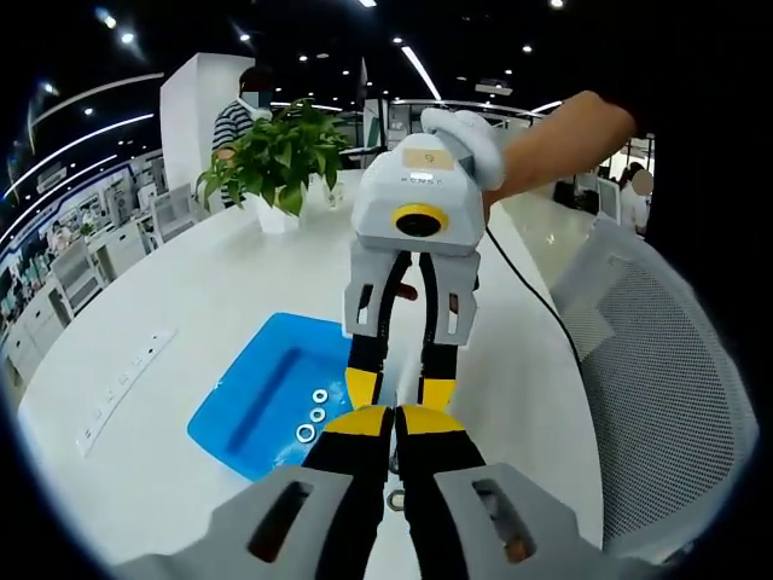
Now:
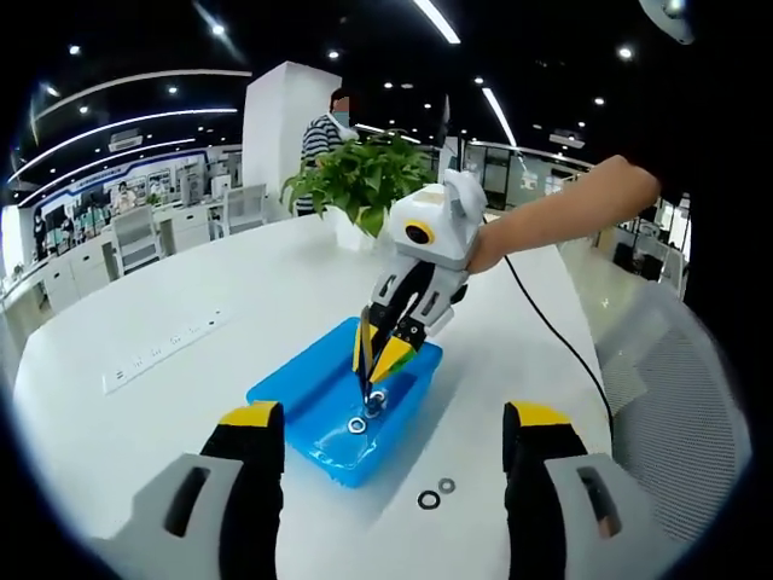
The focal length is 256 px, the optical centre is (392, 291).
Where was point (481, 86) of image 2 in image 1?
[400, 45]
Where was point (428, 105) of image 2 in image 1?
[346, 72]
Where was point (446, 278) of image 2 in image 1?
moved
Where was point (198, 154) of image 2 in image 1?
[122, 168]
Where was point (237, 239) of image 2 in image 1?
[166, 250]
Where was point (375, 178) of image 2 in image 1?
[285, 154]
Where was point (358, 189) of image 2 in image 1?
[272, 169]
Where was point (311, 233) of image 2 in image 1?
[235, 225]
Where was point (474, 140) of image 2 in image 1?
[397, 100]
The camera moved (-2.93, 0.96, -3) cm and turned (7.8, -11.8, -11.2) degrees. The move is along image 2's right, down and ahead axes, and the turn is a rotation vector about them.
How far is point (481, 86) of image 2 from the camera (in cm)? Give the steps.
Match in image 1: (400, 45)
Lens distortion: too large to triangulate
Estimated depth ≈ 304.1 cm
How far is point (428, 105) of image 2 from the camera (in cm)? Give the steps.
Match in image 1: (346, 72)
Lens distortion: too large to triangulate
Estimated depth ≈ 408.2 cm
